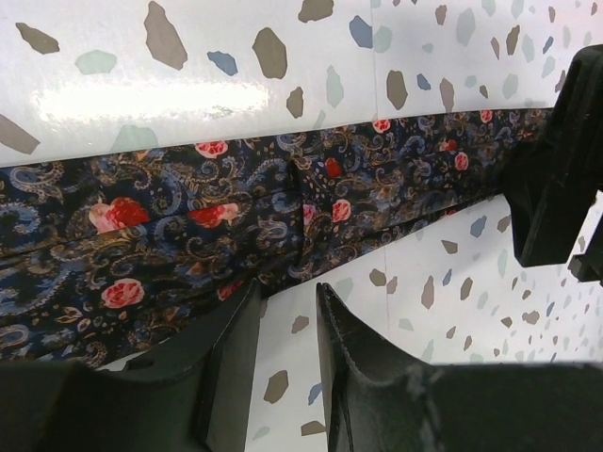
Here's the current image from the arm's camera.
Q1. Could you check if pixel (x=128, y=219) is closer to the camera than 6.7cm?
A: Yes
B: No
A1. B: No

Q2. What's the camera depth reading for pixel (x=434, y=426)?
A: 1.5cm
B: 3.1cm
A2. B: 3.1cm

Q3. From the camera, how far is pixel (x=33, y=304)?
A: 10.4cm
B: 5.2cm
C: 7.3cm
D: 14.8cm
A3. A: 10.4cm

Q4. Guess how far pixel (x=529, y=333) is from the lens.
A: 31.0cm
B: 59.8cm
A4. A: 31.0cm

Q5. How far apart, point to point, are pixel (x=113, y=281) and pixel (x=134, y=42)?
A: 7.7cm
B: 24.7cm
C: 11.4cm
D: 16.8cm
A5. A: 7.7cm

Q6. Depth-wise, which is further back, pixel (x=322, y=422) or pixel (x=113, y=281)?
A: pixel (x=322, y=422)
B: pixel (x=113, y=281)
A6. A: pixel (x=322, y=422)

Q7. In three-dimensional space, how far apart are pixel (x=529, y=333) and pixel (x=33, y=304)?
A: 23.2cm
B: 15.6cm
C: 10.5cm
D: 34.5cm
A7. D: 34.5cm

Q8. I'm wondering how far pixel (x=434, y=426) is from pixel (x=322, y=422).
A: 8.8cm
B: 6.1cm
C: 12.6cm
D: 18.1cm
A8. D: 18.1cm

